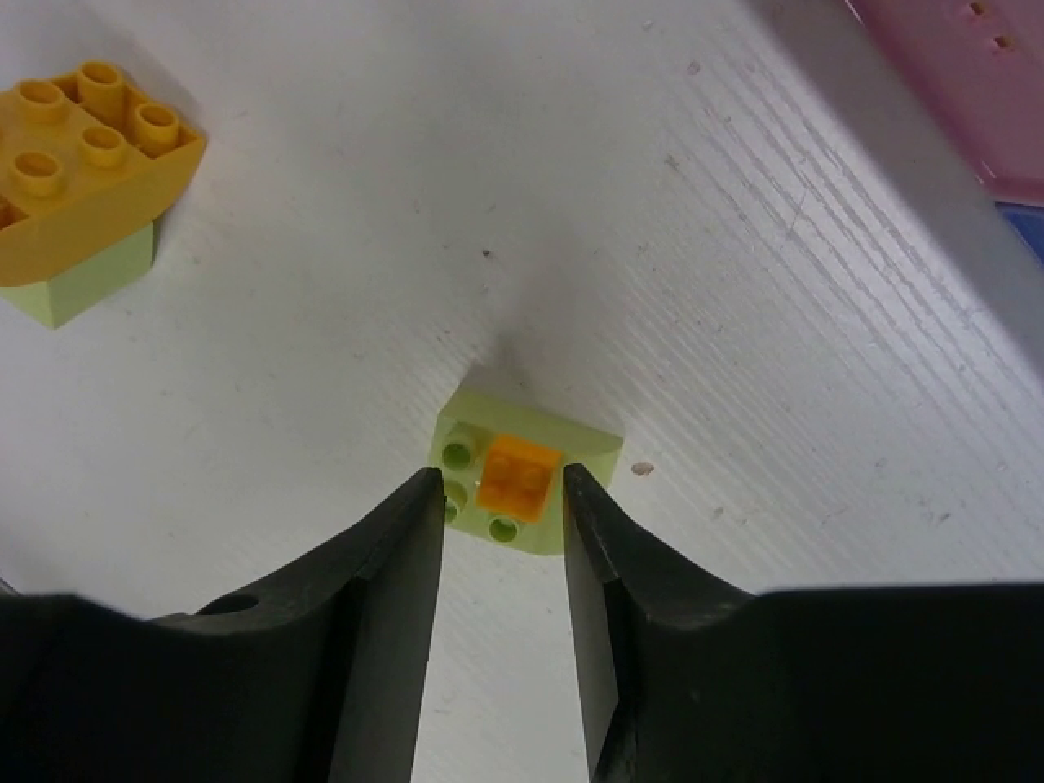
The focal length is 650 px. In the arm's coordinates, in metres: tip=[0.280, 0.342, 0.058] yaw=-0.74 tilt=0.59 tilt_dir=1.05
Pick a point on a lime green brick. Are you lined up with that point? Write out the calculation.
Lime green brick: pixel (473, 416)
Spot straight below the gripper: (505, 473)
Offset right in the image ≈ -0.009 m
Offset up in the image ≈ 0.010 m
Image right, in the arm's axes = (cos(yaw), sin(yaw)) = (cos(-0.74), sin(-0.74)) = (0.738, -0.674)
Image up, in the arm's axes = (-sin(yaw), cos(yaw)) = (0.674, 0.738)
Move = offset right × image right + offset up × image up = -0.009 × (0.738, -0.674) + 0.010 × (0.674, 0.738) = (0.000, 0.013) m
Target = tip + move = (0.280, 0.342) + (0.000, 0.013) = (0.280, 0.355) m
Length of the move = √(0.000² + 0.013²) = 0.013 m
Lined up (within 0.02 m)? 0.013 < 0.02, so yes
